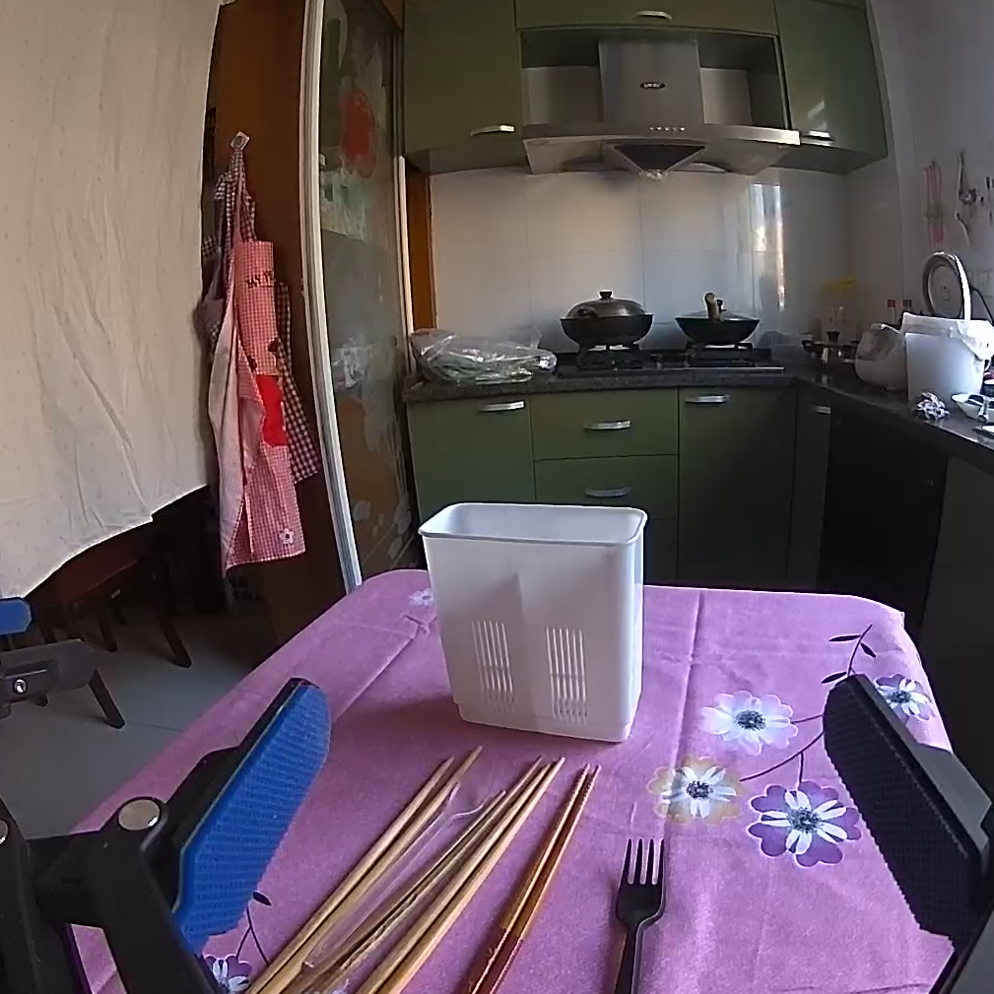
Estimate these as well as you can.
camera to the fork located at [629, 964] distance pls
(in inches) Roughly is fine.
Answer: 9 in
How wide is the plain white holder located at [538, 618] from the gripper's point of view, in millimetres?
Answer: 141 mm
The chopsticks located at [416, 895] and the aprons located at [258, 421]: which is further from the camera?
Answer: The aprons
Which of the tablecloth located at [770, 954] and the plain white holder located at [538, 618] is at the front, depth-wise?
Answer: The tablecloth
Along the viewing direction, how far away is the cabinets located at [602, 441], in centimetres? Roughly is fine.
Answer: 193 cm
